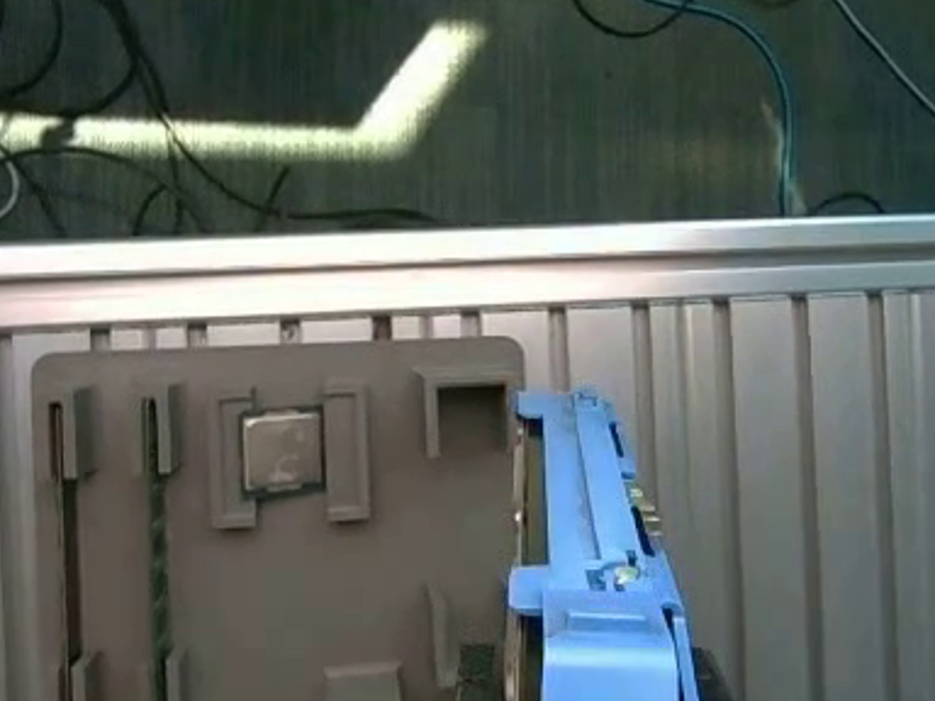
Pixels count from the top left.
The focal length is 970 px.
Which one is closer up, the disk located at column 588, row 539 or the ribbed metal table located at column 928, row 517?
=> The disk
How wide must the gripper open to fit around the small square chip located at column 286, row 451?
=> 0.033 metres
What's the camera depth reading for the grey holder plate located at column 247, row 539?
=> 0.409 metres
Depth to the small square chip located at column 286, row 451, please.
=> 0.407 metres
